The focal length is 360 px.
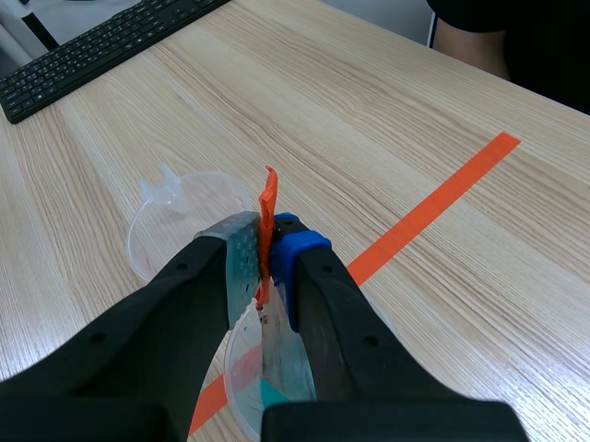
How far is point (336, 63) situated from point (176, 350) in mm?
452

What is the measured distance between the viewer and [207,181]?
11.28 inches

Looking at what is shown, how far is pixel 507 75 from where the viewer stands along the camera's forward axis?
477mm

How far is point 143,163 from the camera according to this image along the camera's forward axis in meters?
0.43

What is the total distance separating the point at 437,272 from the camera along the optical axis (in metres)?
0.29

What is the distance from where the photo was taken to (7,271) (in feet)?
1.27

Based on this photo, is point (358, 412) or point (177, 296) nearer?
point (358, 412)

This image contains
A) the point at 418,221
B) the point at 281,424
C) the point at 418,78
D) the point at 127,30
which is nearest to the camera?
the point at 281,424

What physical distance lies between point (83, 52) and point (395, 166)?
1.785ft

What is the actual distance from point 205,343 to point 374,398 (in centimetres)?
5.5

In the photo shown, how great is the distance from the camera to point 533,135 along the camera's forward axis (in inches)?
13.45

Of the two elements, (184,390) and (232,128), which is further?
(232,128)

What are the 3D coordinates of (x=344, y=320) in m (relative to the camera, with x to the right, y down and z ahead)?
(0.009, 0.020, 0.072)

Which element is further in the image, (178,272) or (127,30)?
(127,30)

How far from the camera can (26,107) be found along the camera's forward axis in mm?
531

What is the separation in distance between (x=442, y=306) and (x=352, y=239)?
9.3 cm

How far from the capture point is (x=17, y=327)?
34.6cm

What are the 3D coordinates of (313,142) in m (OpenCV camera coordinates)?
(0.015, -0.084, 0.396)

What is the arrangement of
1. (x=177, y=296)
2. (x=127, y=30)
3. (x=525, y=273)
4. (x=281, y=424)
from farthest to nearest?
(x=127, y=30) > (x=525, y=273) > (x=177, y=296) > (x=281, y=424)

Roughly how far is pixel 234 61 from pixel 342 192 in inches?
11.25

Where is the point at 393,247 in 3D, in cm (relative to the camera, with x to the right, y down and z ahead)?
(8.0, 2.4, 31.1)

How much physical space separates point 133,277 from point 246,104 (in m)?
0.25

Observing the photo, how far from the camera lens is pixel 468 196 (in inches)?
12.67
